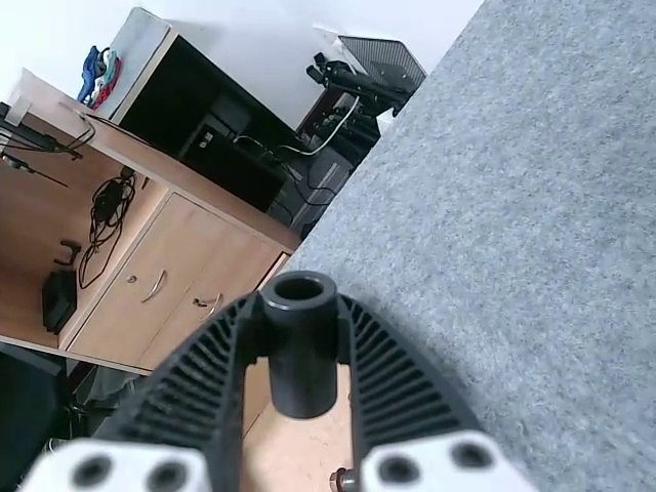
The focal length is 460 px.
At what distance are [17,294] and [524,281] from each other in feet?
4.430

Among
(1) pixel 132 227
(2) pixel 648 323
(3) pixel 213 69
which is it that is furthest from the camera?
(3) pixel 213 69

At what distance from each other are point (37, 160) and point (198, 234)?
460mm

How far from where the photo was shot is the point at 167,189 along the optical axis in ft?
3.602

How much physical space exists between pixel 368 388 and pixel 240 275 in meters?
1.242

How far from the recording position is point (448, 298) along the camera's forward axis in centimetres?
35.9

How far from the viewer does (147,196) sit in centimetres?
116.7

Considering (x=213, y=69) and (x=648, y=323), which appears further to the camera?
(x=213, y=69)

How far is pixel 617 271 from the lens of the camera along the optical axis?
286 millimetres

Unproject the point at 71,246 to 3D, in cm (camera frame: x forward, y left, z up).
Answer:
(135.1, 72.2, -1.7)

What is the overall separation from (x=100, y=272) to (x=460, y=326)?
3.607 feet

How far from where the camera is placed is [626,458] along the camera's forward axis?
0.831 ft

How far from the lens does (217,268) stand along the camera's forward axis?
1.267m

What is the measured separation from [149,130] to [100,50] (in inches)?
14.30

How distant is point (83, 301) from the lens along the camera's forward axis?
1.231 metres

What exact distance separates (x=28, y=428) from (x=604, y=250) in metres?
1.726

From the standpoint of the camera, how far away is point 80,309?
1.215 metres

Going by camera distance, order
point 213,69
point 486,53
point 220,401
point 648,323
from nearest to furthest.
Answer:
point 220,401 < point 648,323 < point 486,53 < point 213,69

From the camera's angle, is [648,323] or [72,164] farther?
[72,164]

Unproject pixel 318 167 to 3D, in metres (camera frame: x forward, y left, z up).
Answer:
(1.589, 0.011, 0.250)

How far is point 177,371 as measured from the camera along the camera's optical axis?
0.099m

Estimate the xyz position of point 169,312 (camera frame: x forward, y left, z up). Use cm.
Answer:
(127.0, 41.3, -19.4)

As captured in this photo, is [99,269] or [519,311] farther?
[99,269]
